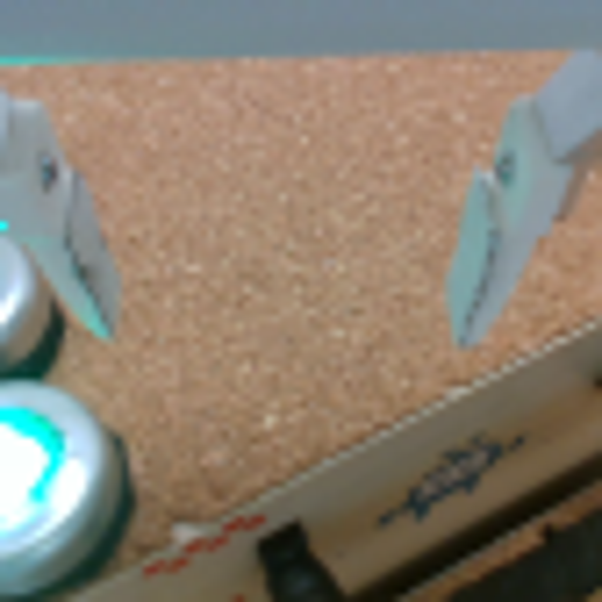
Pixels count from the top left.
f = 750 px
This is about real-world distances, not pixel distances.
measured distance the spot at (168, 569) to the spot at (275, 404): 72 millimetres
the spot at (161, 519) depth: 269 millimetres
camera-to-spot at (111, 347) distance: 311 millimetres
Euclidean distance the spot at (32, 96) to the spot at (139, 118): 62 millimetres
